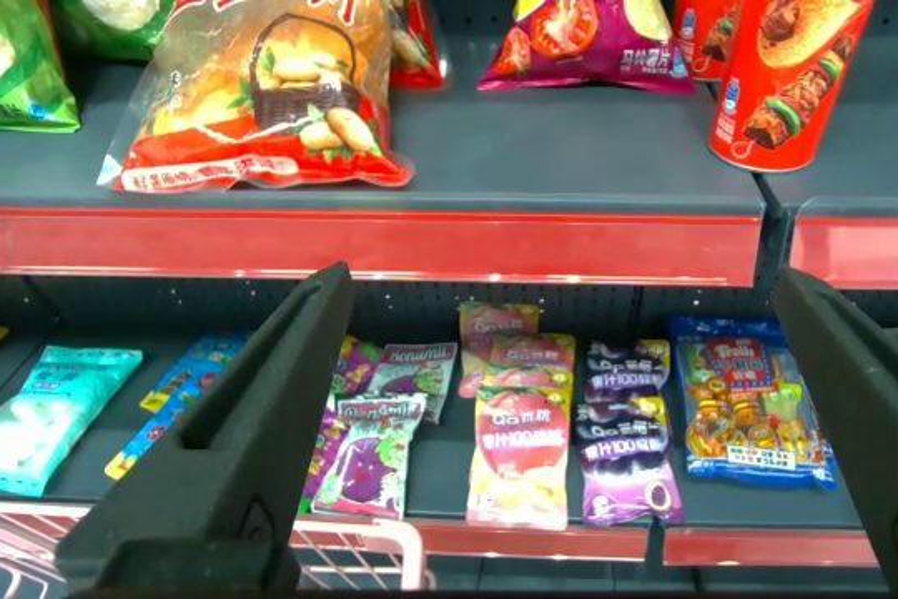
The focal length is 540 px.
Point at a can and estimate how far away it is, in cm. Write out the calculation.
Pixel: (799, 34)
Edges: (729, 63), (838, 92)
Apparent span = √((838 - 729)² + (92 - 63)²) = 113 px
Real span ≈ 6.2 cm
Distance = focal length × real span / apparent span = 540 × 6.2 / 113 = 29.6 cm
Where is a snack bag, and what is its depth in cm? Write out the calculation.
Pixel: (577, 40)
Edges: (503, 43), (676, 46)
Apparent span = √((676 - 503)² + (46 - 43)²) = 173 px
Real span ≈ 13.0 cm
Distance = focal length × real span / apparent span = 540 × 13.0 / 173 = 40.6 cm
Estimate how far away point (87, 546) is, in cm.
6.3
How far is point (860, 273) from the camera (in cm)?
30.0
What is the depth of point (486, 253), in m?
0.310
